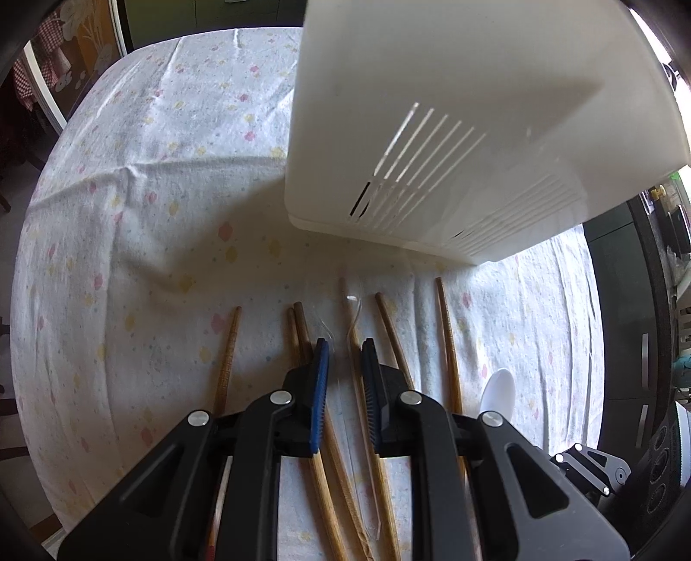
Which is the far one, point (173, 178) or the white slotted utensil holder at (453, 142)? point (173, 178)
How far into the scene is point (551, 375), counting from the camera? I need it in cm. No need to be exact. 16
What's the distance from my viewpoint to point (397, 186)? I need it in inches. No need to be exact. 4
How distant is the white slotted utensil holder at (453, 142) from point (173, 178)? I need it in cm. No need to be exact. 15
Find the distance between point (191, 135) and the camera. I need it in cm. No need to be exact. 14
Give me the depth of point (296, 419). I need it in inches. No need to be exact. 3
